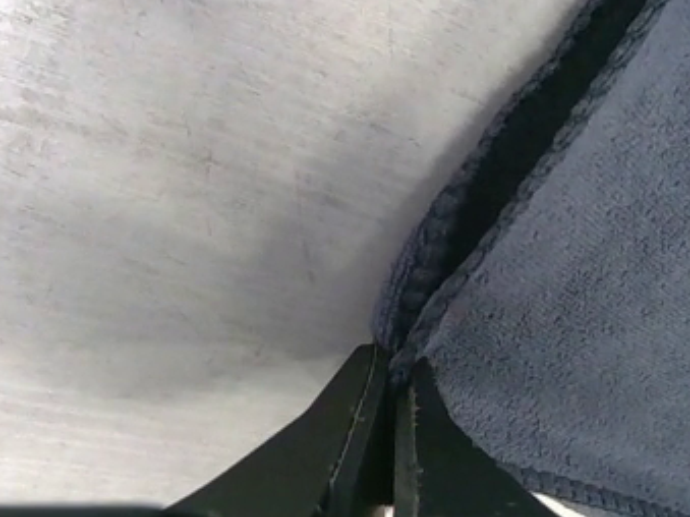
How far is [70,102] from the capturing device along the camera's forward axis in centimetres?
11.9

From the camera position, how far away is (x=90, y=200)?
0.419 feet

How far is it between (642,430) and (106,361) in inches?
4.52

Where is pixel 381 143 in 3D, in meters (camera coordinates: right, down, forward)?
(0.006, -0.019, 0.133)

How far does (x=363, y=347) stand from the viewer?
0.145 m

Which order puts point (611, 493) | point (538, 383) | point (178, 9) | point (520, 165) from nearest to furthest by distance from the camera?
1. point (178, 9)
2. point (520, 165)
3. point (538, 383)
4. point (611, 493)

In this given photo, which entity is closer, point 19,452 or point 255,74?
point 255,74

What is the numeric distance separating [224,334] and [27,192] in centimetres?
4.2

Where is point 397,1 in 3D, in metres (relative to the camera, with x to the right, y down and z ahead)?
(0.008, -0.038, 0.120)

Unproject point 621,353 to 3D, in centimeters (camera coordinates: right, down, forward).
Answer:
(5.7, 1.9, 16.0)

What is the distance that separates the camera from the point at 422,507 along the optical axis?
0.252 feet

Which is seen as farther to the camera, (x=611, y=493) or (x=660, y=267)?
(x=611, y=493)

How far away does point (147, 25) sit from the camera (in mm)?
115

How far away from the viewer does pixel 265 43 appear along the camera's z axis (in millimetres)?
120

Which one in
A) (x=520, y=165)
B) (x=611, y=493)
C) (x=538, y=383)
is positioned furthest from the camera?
(x=611, y=493)

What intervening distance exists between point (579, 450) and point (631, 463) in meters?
0.017

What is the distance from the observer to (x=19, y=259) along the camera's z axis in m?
0.131

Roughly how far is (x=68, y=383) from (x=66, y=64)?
0.059 m

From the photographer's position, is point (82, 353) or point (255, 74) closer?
point (255, 74)

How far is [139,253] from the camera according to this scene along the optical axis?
0.442 ft

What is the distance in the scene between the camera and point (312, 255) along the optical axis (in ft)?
0.468
